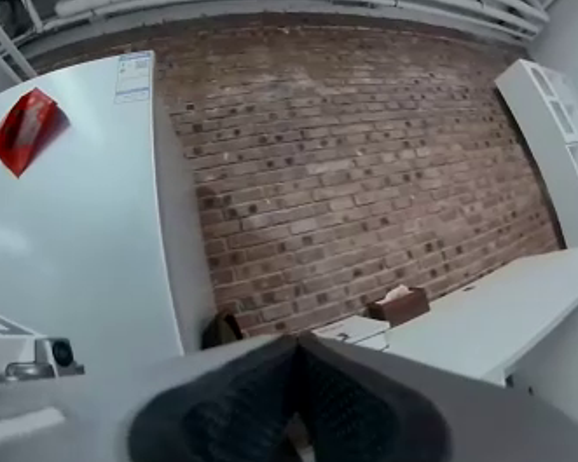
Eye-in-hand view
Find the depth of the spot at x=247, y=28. It's roughly 1.241 m from the lens.
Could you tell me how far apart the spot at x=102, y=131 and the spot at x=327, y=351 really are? I'd say 0.501 m.
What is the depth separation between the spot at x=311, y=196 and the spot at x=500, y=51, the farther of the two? by 0.579 m
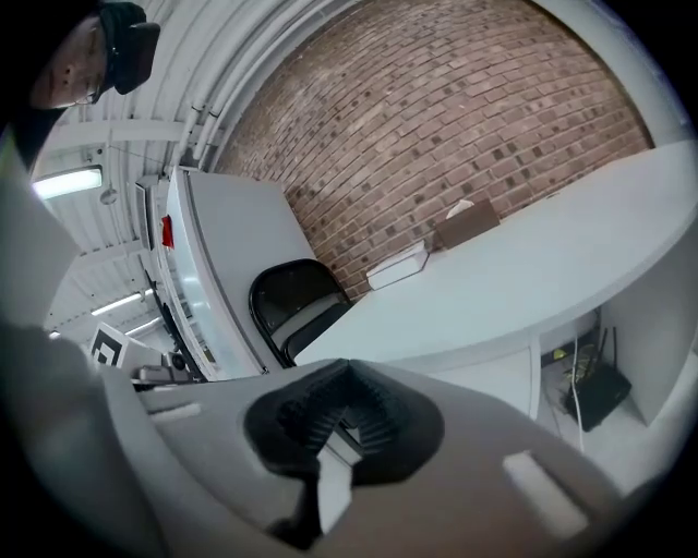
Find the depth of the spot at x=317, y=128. It's roughly 0.702 m from the lens.
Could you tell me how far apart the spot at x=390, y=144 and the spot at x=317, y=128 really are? I'd say 0.438 m.
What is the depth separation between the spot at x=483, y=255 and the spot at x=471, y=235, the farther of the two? by 0.181 m
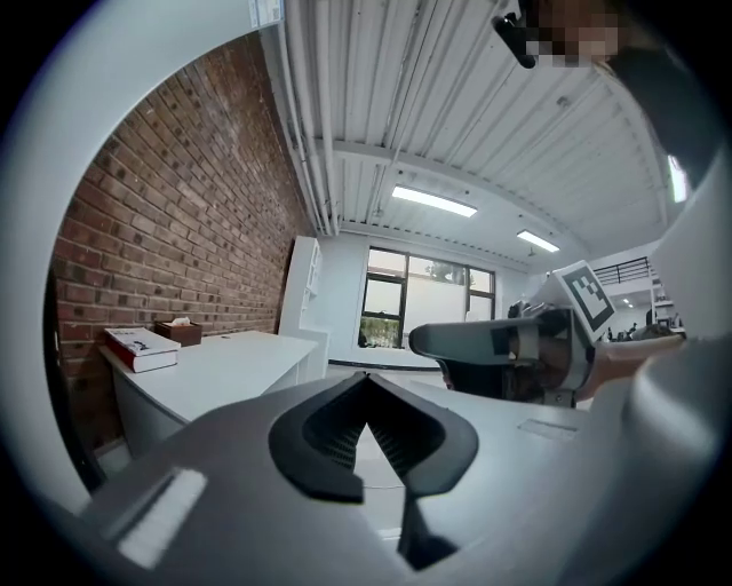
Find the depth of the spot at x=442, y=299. It's roughly 3.816 m from the lens.
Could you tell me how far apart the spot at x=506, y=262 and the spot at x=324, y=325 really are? I'd say 4.779 m.
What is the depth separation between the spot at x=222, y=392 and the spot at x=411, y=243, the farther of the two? by 3.320 m
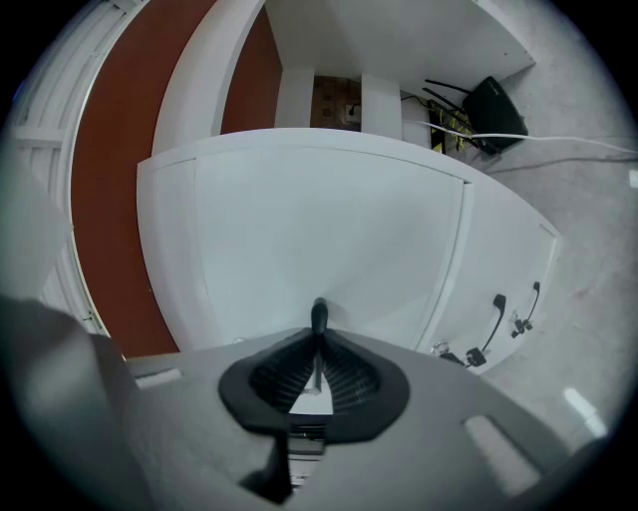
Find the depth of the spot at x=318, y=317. It's roughly 0.103 m from the lens.
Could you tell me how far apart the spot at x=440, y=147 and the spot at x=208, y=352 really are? I'd say 0.897 m.
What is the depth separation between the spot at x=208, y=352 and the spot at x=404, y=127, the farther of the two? by 0.422 m
